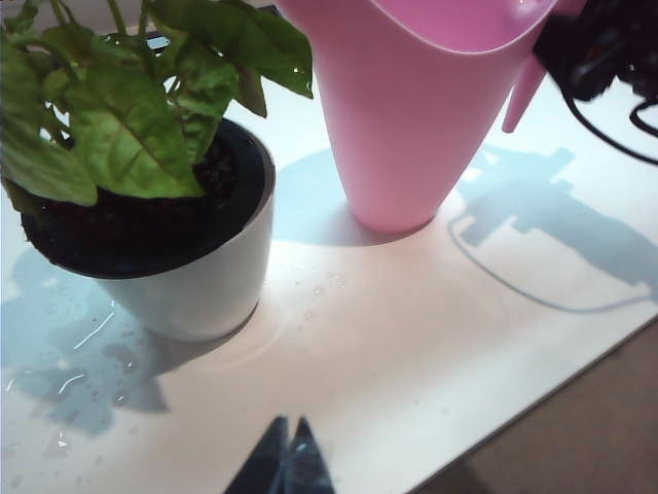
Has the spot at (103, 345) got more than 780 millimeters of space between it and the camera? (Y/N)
N
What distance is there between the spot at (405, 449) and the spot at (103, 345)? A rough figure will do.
My estimate is 229 millimeters.
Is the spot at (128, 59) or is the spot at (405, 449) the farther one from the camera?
Farther: the spot at (405, 449)
